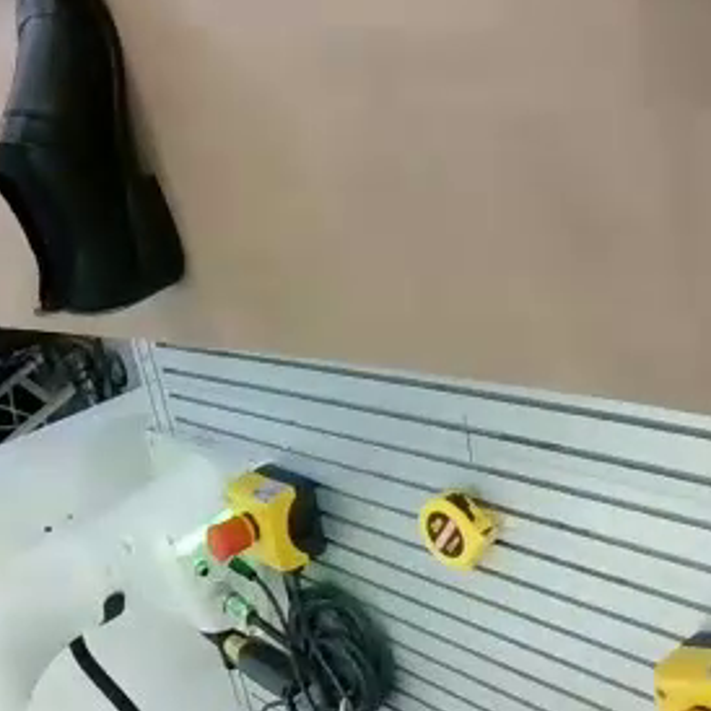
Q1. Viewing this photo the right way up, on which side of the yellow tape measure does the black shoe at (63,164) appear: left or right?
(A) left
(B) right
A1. (A)

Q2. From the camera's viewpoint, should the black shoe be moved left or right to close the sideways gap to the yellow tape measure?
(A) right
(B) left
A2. (A)

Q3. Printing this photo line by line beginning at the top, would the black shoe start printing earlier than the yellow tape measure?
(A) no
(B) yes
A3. (B)

